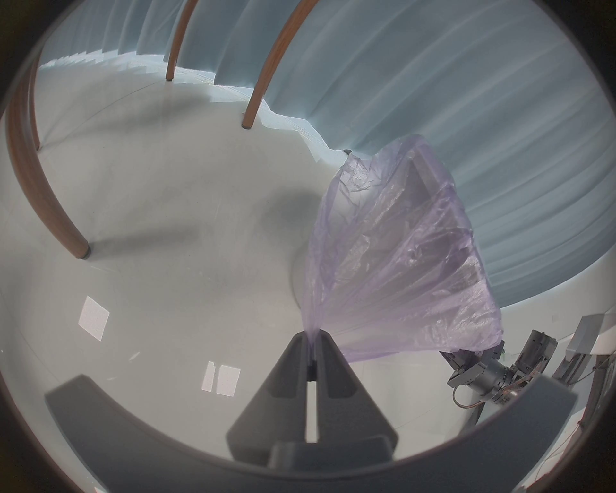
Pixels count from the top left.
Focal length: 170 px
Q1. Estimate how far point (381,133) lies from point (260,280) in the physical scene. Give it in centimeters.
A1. 55 cm.

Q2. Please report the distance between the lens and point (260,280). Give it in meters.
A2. 0.25 m.

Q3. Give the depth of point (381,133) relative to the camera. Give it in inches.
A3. 17 in.

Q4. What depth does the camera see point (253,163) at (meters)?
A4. 0.32 m.

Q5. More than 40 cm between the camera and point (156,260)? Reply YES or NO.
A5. NO.

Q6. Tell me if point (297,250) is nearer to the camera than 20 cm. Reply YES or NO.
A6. NO.

